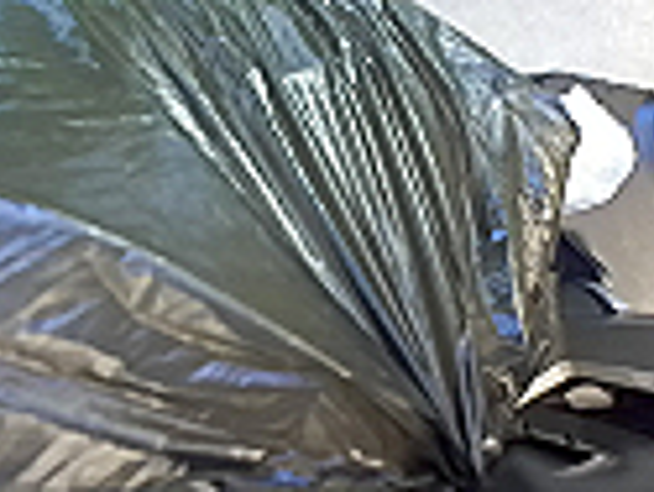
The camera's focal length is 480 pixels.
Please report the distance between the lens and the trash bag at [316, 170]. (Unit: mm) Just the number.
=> 141
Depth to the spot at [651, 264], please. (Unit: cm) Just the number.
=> 52.3
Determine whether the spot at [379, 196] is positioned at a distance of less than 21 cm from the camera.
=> Yes.
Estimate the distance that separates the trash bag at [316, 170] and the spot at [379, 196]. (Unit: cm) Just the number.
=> 2.0
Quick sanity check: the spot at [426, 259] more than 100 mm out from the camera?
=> Yes.
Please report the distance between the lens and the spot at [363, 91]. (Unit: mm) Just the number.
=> 151
